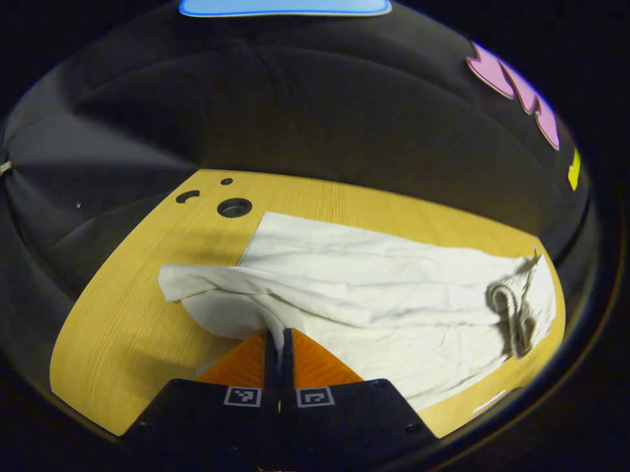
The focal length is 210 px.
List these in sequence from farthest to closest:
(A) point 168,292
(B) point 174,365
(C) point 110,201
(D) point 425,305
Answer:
(C) point 110,201 > (D) point 425,305 > (A) point 168,292 > (B) point 174,365

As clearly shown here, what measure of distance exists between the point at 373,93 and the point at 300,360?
1.097 ft

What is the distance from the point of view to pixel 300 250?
0.752ft

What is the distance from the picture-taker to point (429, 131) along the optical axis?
25.6 cm

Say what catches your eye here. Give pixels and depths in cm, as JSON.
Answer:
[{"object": "wooden table", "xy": [124, 340], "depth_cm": 10.8}, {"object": "trousers", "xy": [385, 308], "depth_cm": 18.6}]

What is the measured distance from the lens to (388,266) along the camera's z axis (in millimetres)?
234

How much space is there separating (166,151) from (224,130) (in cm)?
14.4

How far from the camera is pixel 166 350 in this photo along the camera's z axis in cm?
12.1

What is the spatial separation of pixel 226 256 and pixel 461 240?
391 millimetres

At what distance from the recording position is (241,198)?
0.316m

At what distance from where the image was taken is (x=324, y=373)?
0.081m

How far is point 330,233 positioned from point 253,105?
0.792 ft

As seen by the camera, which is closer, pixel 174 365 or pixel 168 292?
pixel 174 365

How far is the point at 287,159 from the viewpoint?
34.9 cm

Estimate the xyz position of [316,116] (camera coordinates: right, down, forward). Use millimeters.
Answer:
(10, -200, 264)

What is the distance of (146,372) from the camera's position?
95 mm

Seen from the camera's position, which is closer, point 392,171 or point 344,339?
point 344,339

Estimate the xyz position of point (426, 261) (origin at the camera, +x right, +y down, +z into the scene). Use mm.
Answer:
(150, 36, 249)
